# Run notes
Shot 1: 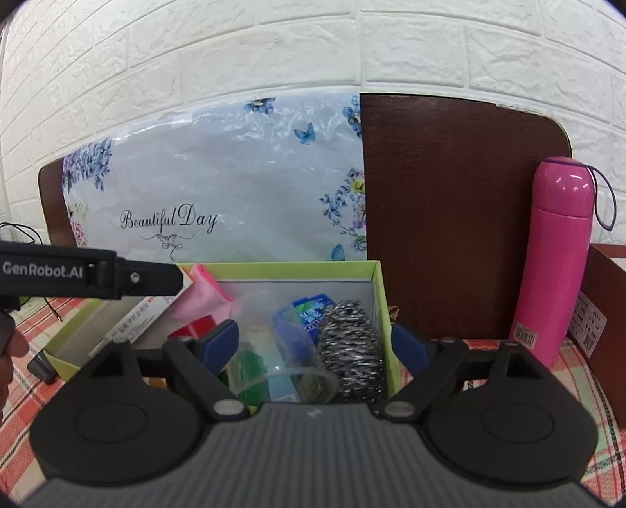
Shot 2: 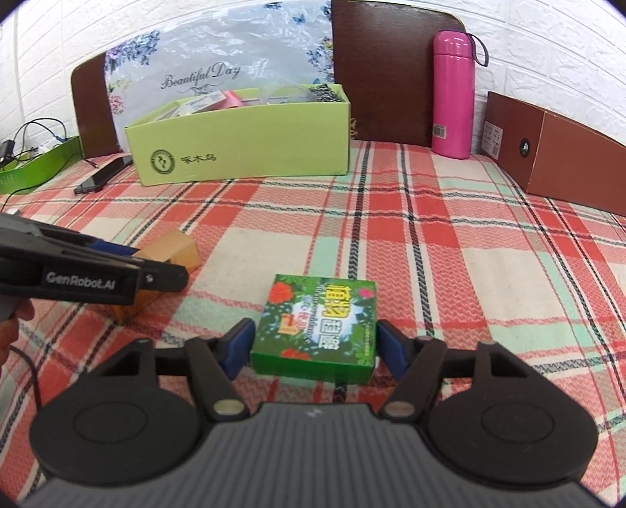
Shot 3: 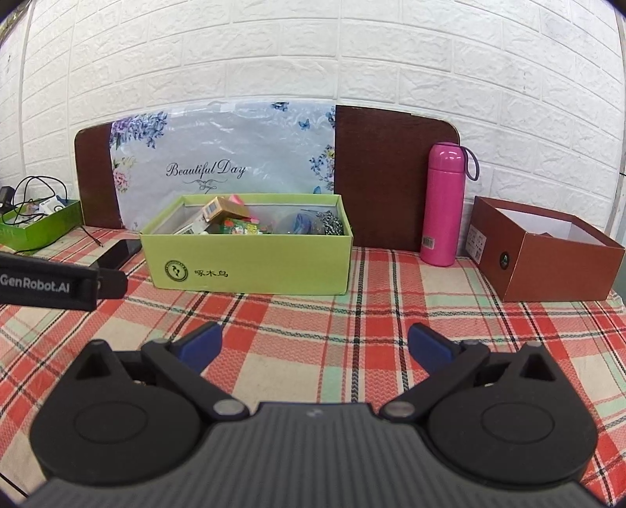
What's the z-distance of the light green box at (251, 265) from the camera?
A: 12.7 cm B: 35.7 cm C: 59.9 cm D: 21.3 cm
B: 35.7 cm
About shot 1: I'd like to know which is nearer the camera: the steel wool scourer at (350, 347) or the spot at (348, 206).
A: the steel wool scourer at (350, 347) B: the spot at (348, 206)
A: the steel wool scourer at (350, 347)
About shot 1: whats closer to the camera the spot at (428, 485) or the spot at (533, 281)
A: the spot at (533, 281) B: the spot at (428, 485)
B: the spot at (428, 485)
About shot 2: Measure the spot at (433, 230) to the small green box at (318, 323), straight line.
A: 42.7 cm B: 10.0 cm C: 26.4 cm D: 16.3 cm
D: 16.3 cm
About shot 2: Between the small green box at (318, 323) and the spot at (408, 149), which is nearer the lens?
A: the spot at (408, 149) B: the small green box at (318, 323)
B: the small green box at (318, 323)
